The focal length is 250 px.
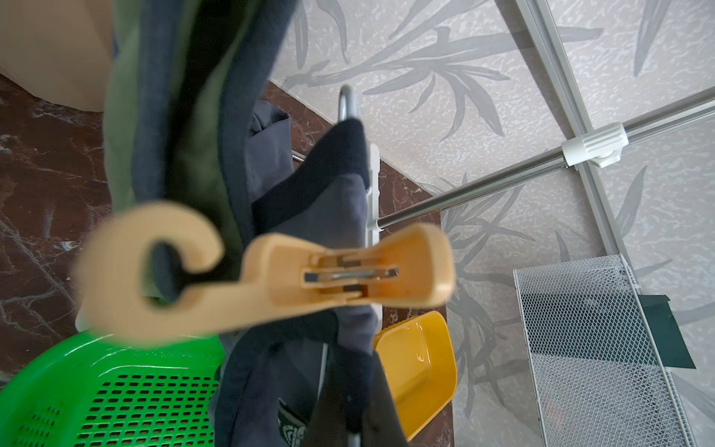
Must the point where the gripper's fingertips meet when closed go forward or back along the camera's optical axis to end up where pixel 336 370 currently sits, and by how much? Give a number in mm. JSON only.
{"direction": "back", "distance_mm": 20}

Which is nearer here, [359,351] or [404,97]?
[359,351]

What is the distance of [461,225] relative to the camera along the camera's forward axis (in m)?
0.82

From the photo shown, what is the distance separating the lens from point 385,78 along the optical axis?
506 millimetres

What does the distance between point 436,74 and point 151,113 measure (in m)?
0.53

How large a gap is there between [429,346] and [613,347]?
1.052 feet

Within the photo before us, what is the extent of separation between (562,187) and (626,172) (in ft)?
0.38

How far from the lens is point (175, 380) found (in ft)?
0.94

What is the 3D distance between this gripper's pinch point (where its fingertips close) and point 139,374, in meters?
0.31

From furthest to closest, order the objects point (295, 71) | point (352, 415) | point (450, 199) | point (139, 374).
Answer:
point (295, 71)
point (450, 199)
point (139, 374)
point (352, 415)

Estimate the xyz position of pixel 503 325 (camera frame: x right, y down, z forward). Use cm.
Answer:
(38.2, 24.8, 64.7)

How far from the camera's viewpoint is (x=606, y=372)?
432mm

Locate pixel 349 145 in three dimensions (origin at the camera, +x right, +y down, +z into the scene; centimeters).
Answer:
(-0.2, -2.4, 8.3)

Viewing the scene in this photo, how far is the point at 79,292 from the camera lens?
25.9cm

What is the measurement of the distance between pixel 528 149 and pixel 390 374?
0.62 metres

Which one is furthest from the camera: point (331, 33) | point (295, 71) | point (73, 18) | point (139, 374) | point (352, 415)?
point (295, 71)

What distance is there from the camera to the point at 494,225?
29.14 inches

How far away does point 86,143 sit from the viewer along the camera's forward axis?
292mm

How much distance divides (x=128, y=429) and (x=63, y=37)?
0.34 metres

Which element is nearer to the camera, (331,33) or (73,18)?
(73,18)

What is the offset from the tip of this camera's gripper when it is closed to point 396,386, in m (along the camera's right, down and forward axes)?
(0.081, 0.257, 0.406)

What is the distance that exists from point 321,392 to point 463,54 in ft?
1.80

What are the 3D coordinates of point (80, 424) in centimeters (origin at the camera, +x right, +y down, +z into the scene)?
(-26.0, 17.8, 23.6)

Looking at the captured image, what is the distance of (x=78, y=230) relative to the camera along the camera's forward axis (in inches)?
10.65

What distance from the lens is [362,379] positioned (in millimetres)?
70

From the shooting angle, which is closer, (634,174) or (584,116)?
(584,116)

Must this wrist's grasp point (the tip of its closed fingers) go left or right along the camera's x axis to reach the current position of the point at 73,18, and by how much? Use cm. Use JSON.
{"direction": "left", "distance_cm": 21.2}
